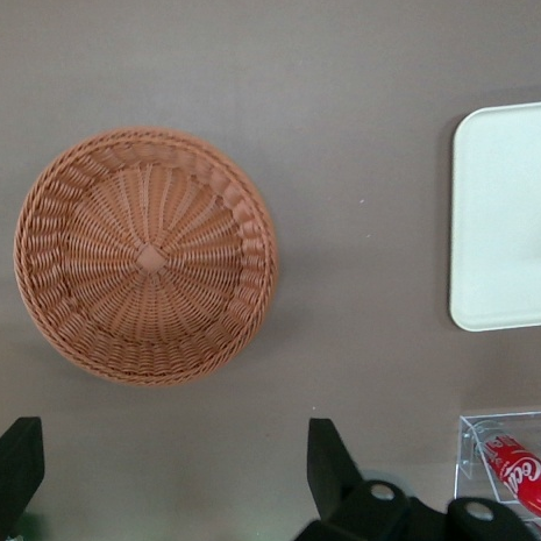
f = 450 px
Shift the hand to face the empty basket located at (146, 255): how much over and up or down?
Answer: The planar move that aligns the end effector with the empty basket located at (146, 255) is 6.6 centimeters to the left and 1.9 centimeters up.
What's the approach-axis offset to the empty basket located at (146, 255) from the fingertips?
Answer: The forward offset of the empty basket located at (146, 255) from the gripper's fingertips along the gripper's pointing direction is 38.8 centimeters.
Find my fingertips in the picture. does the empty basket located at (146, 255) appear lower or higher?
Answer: In the picture, the empty basket located at (146, 255) appears higher than the fingertips.
